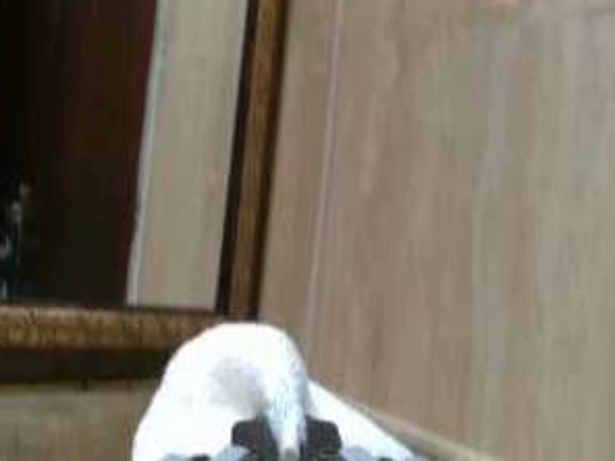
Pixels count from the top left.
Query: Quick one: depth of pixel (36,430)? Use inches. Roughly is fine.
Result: I'd estimate 20 in.
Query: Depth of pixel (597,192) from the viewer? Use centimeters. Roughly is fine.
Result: That's 55 cm.
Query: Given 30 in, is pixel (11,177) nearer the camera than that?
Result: No.
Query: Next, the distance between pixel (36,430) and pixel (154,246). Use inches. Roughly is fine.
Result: My estimate is 17 in.
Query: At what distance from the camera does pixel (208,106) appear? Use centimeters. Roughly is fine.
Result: Close to 90 cm.
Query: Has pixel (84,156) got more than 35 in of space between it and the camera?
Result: Yes.
